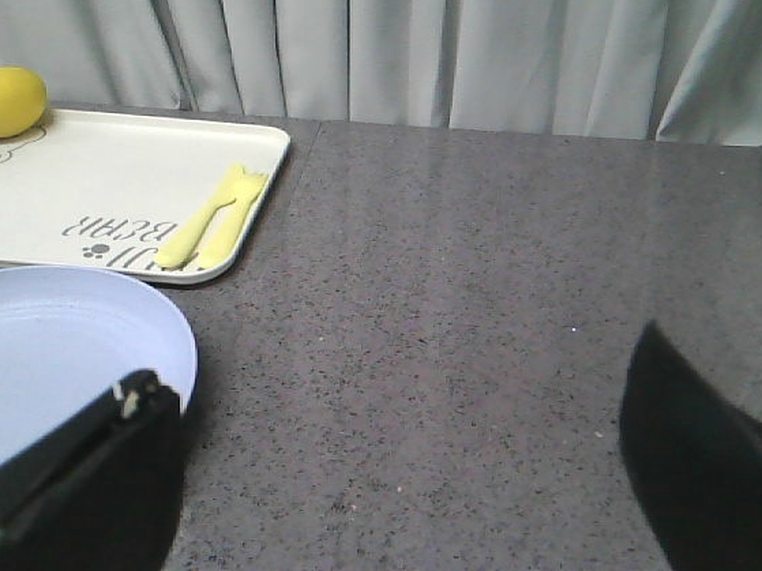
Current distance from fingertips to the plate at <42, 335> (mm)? The gap is 386mm.
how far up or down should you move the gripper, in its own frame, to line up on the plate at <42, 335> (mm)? Move the gripper 145mm down.
